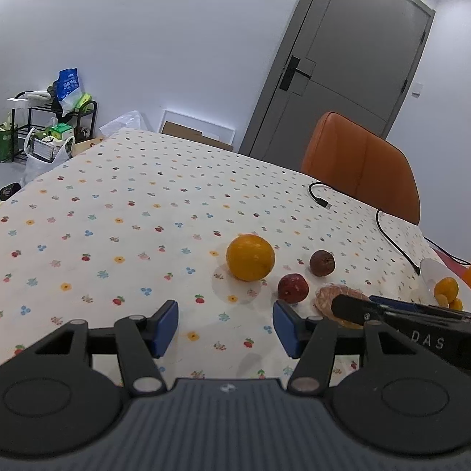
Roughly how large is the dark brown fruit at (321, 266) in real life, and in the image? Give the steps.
Physical span ≈ 2.7 cm
Edge pixels: (320, 249), (323, 276)
Apparent span = √((323 − 320)² + (276 − 249)²) = 27 px
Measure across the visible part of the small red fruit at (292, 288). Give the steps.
Physical span ≈ 2.6 cm
Edge pixels: (277, 288), (309, 288)
Apparent span = 309 − 277 = 32 px
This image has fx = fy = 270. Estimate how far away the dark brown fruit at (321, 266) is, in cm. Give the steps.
Depth = focal length × physical span / apparent span = 270 × 2.7 / 27 = 27.0 cm
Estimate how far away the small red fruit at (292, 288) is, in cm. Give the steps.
Depth = focal length × physical span / apparent span = 270 × 2.6 / 32 = 21.9 cm
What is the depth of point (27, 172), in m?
1.243
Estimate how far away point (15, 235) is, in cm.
16.4
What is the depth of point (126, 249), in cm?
20.1
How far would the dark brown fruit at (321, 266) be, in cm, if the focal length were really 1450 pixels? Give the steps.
Depth = focal length × physical span / apparent span = 1450 × 2.7 / 27 = 145.0 cm
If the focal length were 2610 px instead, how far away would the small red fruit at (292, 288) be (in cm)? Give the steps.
Depth = focal length × physical span / apparent span = 2610 × 2.6 / 32 = 212.1 cm
